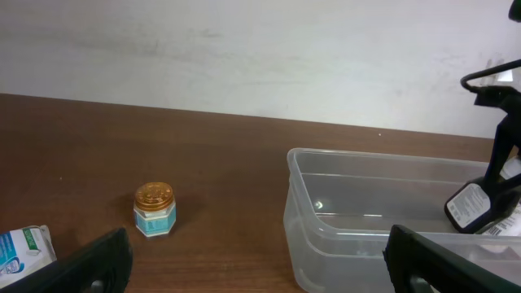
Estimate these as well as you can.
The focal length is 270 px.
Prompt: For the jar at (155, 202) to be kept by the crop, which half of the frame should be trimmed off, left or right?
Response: right

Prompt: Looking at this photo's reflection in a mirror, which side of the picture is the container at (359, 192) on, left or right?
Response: left

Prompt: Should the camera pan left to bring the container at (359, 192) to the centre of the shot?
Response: no

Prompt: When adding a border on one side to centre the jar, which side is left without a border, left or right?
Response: right

